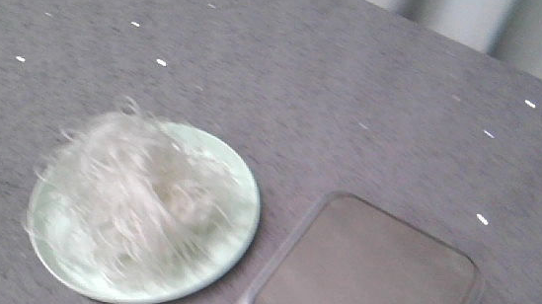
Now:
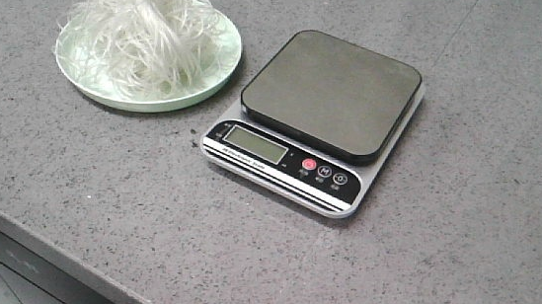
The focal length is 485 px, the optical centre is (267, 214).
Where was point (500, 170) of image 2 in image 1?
out of view
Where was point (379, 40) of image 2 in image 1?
[422, 185]
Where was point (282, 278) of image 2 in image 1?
out of view
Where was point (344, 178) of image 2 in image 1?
out of view
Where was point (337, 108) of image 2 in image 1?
out of view
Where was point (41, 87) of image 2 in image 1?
[11, 256]
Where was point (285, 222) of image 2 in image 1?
out of view
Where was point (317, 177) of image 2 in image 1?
out of view
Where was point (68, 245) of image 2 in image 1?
out of view
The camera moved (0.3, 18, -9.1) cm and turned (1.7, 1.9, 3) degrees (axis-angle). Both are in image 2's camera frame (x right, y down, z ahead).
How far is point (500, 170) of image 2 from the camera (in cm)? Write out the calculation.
Same point in image 1: out of view, so can't triangulate
Estimated depth ≈ 45.6 cm
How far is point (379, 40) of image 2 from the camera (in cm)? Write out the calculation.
Same point in image 1: (422, 185)
Lens distortion: small
Without the rotation = (422, 185) rotated by (-1.7, -1.9, -3) degrees = (403, 192)
Shift in y = 192 - 40 = 152 px
Pixels from centre = 192 - 214 = -22 px
Depth = (focal length * move down - pixels from centre * move ahead) / shift = (485 * 18 - (-22) * (-9.1)) / 152 = (8730 - 200.2) / 152 = 8529.8 / 152 = 56.1 cm
